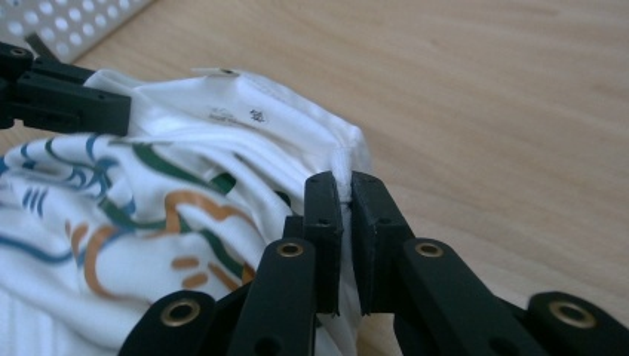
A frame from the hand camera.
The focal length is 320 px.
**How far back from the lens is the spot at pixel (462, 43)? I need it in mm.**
200 millimeters

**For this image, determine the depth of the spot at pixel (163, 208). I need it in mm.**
132 millimeters

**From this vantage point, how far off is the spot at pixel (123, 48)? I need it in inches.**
11.4 inches

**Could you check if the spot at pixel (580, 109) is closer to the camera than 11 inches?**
Yes

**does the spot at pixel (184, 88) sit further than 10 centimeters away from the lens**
Yes

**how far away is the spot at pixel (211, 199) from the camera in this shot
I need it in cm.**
12.9 centimeters

